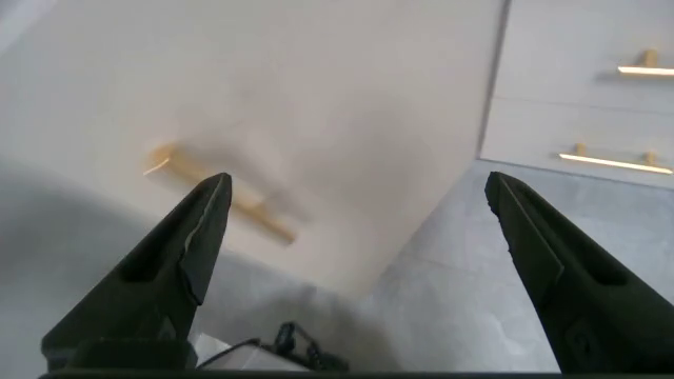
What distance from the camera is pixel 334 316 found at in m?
0.788

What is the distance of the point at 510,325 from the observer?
690 millimetres

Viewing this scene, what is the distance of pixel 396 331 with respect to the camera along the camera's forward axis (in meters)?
0.740

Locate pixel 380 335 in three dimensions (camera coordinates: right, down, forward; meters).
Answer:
(0.098, 0.324, 0.745)

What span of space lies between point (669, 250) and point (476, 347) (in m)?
0.431

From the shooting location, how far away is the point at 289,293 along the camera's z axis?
2.752 ft

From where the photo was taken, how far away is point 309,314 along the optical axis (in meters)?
0.806

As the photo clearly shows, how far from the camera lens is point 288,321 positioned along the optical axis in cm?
81.4

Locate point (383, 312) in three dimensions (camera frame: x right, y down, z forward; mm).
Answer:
(107, 280, 762)

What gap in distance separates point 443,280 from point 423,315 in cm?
8.7

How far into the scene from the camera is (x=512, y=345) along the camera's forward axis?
0.674 meters

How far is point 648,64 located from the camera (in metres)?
0.408

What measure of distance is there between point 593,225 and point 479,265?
255 millimetres

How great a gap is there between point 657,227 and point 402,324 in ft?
1.845
